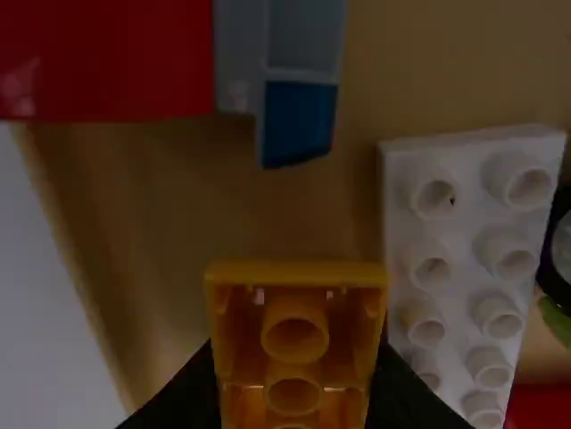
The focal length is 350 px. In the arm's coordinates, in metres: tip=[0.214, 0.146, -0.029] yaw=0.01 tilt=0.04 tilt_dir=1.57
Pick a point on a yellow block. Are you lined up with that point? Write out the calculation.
Yellow block: pixel (294, 299)
Where the gripper would land: (294, 344)
Offset right in the image ~ 0.000 m
Offset up in the image ~ 0.029 m
Image right, in the arm's axes = (cos(yaw), sin(yaw)) = (cos(0.01), sin(0.01)) = (1.000, 0.010)
Image up, in the arm's axes = (-sin(yaw), cos(yaw)) = (-0.010, 1.000)
Move = offset right * image right + offset up * image up = 0.000 * (1.000, 0.010) + 0.029 * (-0.010, 1.000) = (0.000, 0.029) m
New position = tip + move = (0.214, 0.146) + (0.000, 0.029) = (0.214, 0.175) m
Length of the move = sqrt(0.000**2 + 0.029**2) = 0.029 m
Lined up (within 0.02 m)? 0.029 >= 0.02, so no
